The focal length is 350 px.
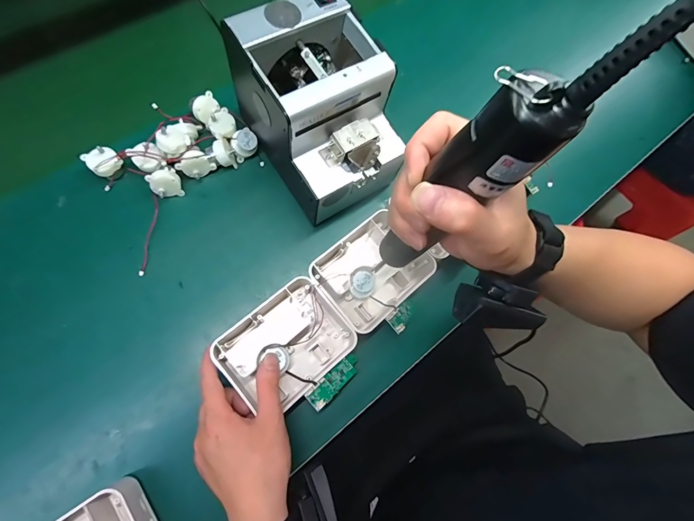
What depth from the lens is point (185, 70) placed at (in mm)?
817

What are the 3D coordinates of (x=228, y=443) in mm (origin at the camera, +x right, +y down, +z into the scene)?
(-102, 157, 297)

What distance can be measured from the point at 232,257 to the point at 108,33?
653mm

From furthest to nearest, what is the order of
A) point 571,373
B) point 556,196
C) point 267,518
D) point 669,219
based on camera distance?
point 669,219 → point 571,373 → point 556,196 → point 267,518

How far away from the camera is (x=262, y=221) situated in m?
0.438

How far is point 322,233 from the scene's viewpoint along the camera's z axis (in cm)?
43.9

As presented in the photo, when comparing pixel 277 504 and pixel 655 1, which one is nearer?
pixel 277 504

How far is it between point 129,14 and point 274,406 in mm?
849

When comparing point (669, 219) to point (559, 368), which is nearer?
point (559, 368)

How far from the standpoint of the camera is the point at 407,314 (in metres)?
0.402

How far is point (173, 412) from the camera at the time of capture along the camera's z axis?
36.3 centimetres

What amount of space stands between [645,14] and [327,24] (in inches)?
28.29

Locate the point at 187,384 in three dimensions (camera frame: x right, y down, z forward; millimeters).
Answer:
(-172, 133, 373)

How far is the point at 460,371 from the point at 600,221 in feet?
4.267

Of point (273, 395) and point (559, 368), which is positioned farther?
point (559, 368)

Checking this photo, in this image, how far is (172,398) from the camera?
0.368m

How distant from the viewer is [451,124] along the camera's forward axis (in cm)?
20.4

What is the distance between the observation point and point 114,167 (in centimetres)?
39.9

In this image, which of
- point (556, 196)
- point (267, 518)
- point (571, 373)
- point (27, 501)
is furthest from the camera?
point (571, 373)

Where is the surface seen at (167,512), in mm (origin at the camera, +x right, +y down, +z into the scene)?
(-181, 254, 348)

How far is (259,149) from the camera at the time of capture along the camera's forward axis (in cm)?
44.7

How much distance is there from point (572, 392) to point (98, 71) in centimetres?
126.3

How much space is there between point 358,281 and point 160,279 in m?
0.228
